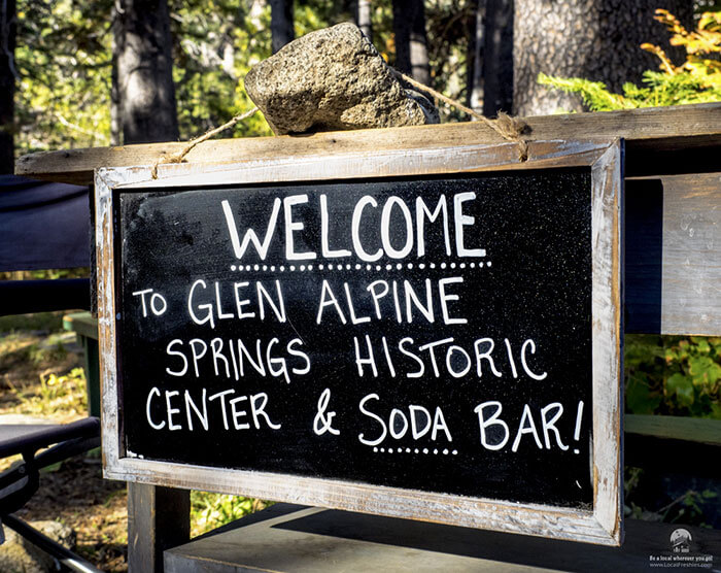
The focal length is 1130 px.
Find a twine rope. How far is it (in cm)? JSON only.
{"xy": [500, 127], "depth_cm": 121.8}
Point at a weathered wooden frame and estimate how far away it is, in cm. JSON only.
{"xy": [371, 494], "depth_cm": 127.6}
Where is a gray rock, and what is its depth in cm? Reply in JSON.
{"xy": [334, 87], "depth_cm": 130.8}
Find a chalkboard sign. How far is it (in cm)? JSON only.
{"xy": [373, 337], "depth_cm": 129.5}
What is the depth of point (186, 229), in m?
1.39
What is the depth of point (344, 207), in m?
1.30
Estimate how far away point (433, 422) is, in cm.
126.4
